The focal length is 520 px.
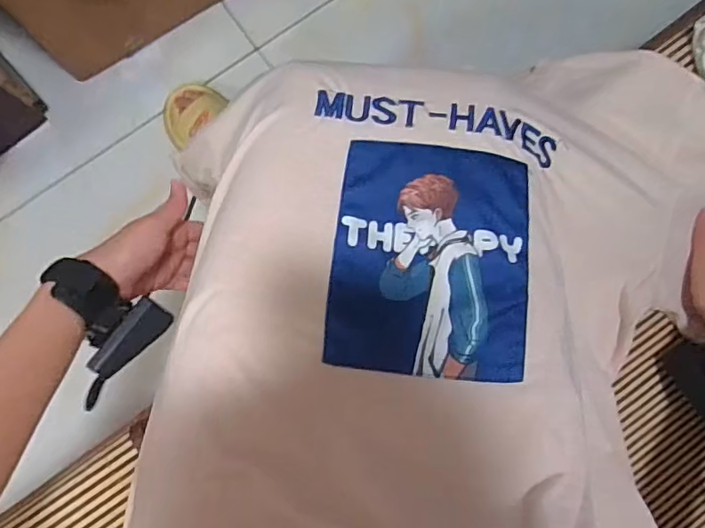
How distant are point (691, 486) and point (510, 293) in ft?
1.06

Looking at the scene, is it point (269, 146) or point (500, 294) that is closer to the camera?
point (500, 294)

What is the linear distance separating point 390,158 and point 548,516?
267 millimetres

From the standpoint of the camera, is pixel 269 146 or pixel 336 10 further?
pixel 336 10

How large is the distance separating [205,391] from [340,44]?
2.762ft

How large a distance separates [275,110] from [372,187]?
9.5 cm

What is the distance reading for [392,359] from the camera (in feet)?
1.17

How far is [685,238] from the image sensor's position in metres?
0.47

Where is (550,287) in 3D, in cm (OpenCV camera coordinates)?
(14.8, 1.8, 37.4)

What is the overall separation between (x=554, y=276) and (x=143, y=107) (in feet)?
2.67

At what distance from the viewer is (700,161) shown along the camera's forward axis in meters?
0.48

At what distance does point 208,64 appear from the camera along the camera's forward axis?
97.1 centimetres

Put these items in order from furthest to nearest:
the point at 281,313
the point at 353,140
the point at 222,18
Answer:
the point at 222,18 → the point at 353,140 → the point at 281,313

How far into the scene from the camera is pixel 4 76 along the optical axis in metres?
0.82

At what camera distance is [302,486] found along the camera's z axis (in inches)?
11.88

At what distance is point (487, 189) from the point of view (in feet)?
1.23

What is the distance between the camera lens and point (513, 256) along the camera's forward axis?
361mm

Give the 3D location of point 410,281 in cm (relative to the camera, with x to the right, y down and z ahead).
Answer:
(4.3, 1.4, 37.0)

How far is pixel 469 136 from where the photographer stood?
1.265 feet

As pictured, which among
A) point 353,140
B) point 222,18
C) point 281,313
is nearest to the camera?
point 281,313

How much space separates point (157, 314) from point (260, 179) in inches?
5.87

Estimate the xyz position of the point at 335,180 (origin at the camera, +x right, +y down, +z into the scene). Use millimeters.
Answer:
(-10, -58, 386)

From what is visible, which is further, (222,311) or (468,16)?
(468,16)
